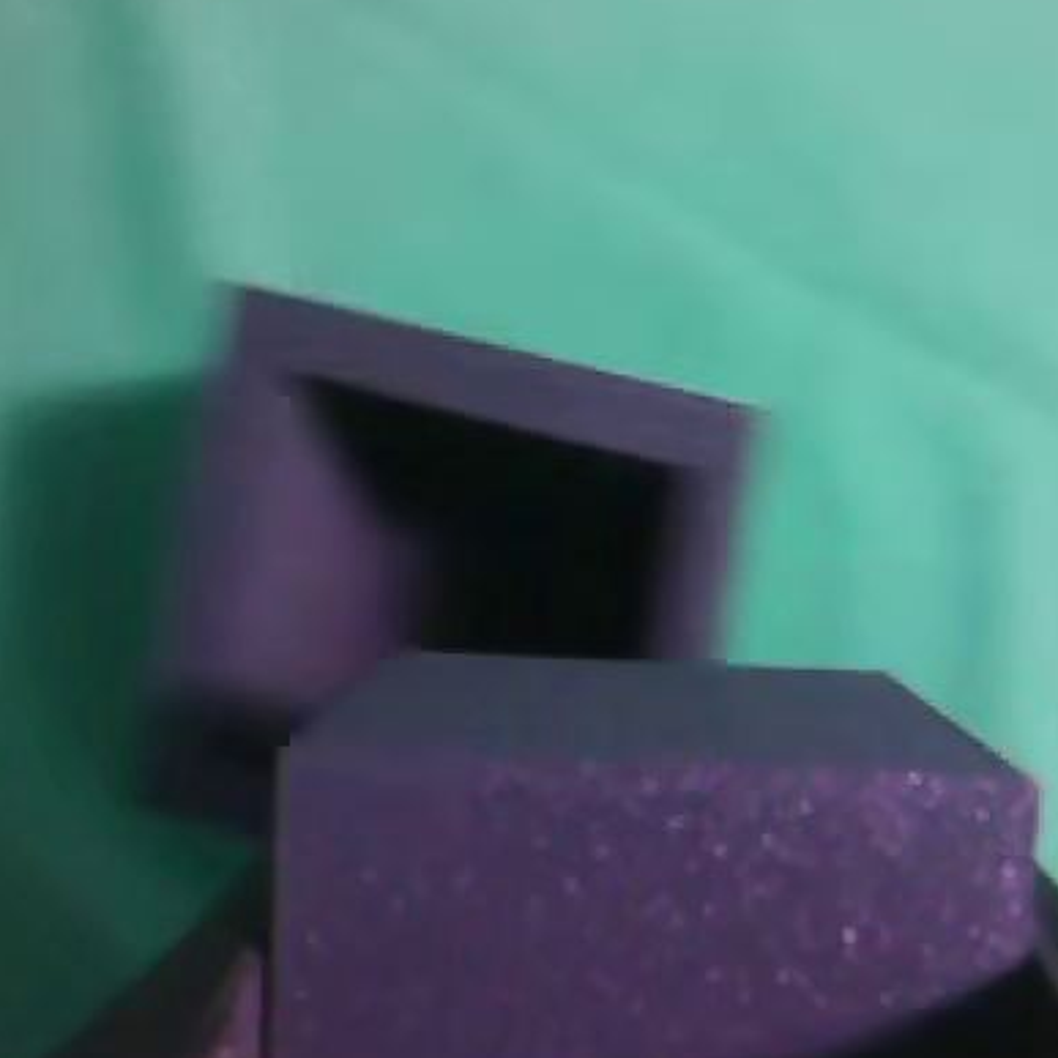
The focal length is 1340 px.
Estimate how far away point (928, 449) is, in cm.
27.6
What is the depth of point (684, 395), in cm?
19.8
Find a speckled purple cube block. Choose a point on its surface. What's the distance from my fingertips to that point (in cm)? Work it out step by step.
Where the fingertips would meet: pixel (632, 847), depth ~ 12.1 cm
Speckled purple cube block: pixel (589, 895), depth ~ 8.9 cm
Ahead = object depth - fingertip depth = 8.9 - 12.1 = -3.2 cm
Right of the fingertips ~ -0.3 cm
Down from the fingertips ~ -0.4 cm
Straight-line distance = sqrt(ahead**2 + right**2 + down**2) = sqrt((-3.2)**2 + (-0.3)**2 + (-0.4)**2) = 3.2 cm
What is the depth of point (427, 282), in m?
0.28
